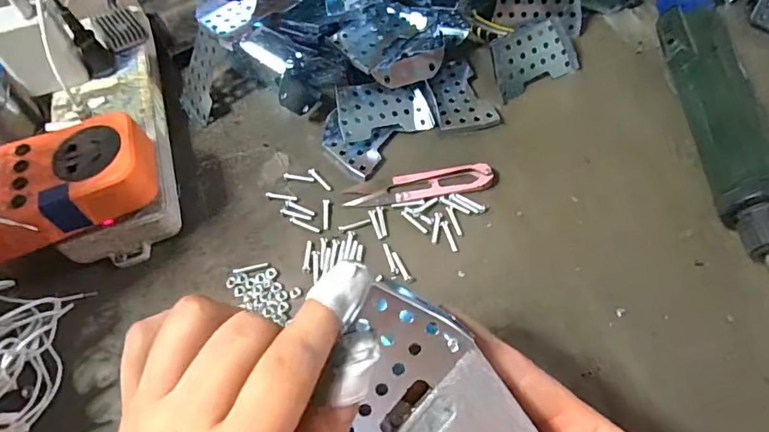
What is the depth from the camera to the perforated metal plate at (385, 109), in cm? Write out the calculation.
Opposite edges: (337, 120), (429, 104)
Real span across the line of sight ≈ 6.9 cm
Apparent span = √((429 - 337)² + (120 - 104)²) = 93 px
Focal length ≈ 500 px
Distance from the camera = focal length × real span / apparent span = 500 × 6.9 / 93 = 37.1 cm
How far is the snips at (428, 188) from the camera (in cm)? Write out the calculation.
Opposite edges: (344, 202), (497, 177)
Real span across the line of sight ≈ 10.8 cm
Apparent span = √((497 - 344)² + (202 - 177)²) = 155 px
Distance from the camera = focal length × real span / apparent span = 500 × 10.8 / 155 = 34.8 cm
